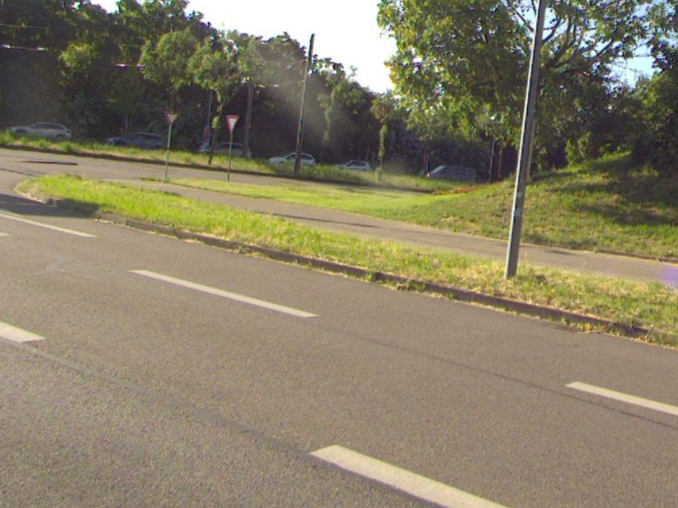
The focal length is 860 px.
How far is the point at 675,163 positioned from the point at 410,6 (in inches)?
336

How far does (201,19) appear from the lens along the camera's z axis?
3218 inches

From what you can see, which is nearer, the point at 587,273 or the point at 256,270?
the point at 256,270

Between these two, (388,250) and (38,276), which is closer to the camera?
(38,276)

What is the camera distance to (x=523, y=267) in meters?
13.8

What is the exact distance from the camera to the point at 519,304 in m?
10.9

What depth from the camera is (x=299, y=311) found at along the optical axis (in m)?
9.55

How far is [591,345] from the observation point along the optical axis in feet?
30.3

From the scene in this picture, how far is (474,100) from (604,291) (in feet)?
57.9

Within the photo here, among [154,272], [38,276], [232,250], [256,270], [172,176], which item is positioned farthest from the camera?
[172,176]

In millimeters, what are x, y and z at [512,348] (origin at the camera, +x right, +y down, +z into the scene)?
(1731, 916, 8475)

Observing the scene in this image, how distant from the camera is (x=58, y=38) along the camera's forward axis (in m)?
75.8

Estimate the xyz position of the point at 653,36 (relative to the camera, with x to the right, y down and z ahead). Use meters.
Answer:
(9.22, -6.16, 23.94)

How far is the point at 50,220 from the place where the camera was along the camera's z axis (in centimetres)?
1652

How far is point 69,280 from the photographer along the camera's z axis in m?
9.99

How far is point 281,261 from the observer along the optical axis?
13.8 metres

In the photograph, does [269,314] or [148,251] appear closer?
[269,314]

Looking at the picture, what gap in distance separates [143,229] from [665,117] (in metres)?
14.5

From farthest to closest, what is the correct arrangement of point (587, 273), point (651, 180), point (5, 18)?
point (5, 18)
point (651, 180)
point (587, 273)

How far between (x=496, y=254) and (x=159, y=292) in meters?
8.18

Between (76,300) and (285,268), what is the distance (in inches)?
181

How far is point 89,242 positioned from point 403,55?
12368 millimetres

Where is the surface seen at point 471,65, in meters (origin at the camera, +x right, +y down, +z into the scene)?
(3.46, -4.77, 22.18)
